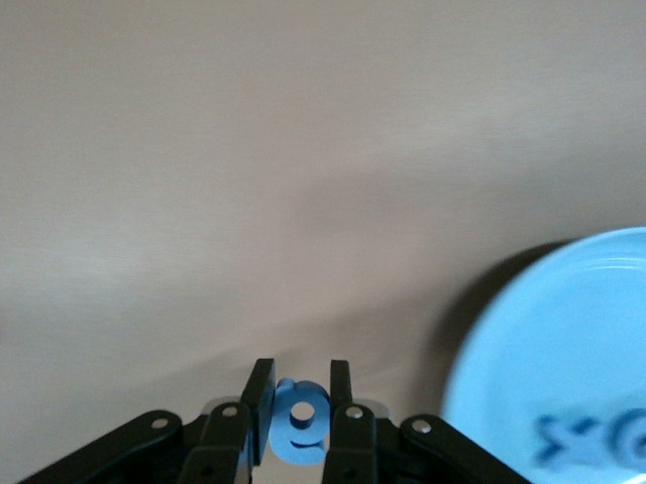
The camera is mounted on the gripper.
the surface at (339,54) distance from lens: 20.0 cm
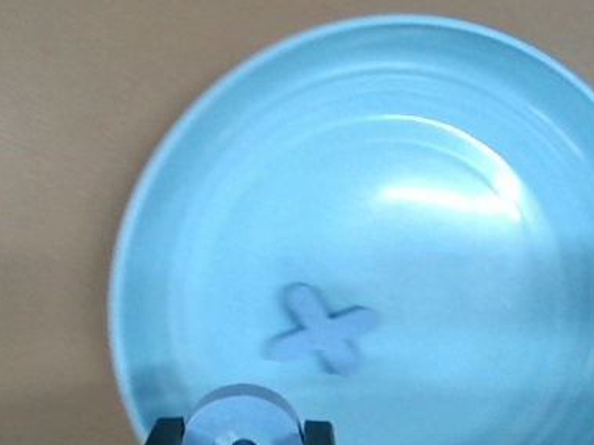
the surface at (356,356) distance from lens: 22.2 cm
